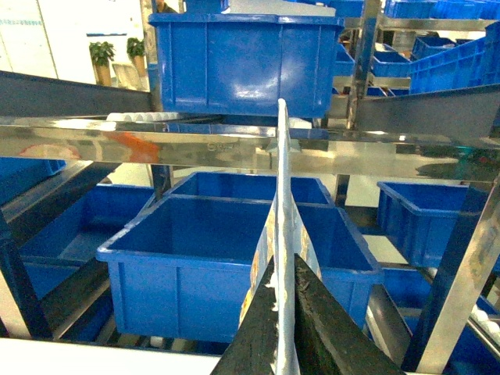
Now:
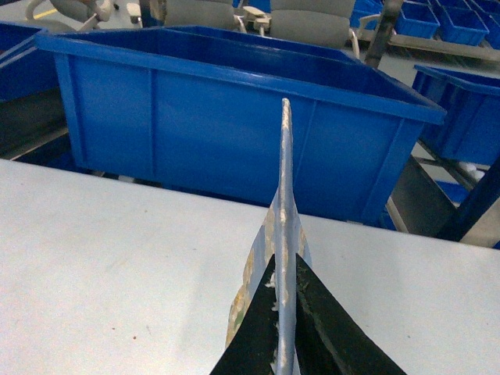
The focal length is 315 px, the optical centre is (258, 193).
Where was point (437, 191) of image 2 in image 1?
[399, 318]
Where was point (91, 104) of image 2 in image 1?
[132, 290]
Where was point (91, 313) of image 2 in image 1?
out of view
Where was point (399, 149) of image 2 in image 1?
[358, 300]
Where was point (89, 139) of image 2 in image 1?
[129, 313]
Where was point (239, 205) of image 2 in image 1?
hidden
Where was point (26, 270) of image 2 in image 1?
out of view
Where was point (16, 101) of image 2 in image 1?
[68, 279]
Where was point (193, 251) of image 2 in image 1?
out of view
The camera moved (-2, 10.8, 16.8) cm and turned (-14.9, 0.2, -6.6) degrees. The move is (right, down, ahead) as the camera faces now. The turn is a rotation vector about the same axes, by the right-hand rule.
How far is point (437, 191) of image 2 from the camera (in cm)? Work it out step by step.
Same point in image 1: (399, 318)
Lens distortion: small
With the camera's turn undone = (399, 318) rotated by (14.9, -0.2, 6.6) degrees = (378, 244)
Parallax in x = 378 - 437 = -59 px
Pixels from centre = 378 - 258 = 120 px
Depth = (focal length * move right - pixels from centre * move ahead) / parallax = (315 * (-2) - 120 * 16.8) / (-59) = (-630 - 2016) / (-59) = -2646 / (-59) = 44.8 cm
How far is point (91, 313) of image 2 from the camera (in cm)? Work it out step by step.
Same point in image 1: out of view, so can't triangulate
Estimated depth: about 24.6 cm
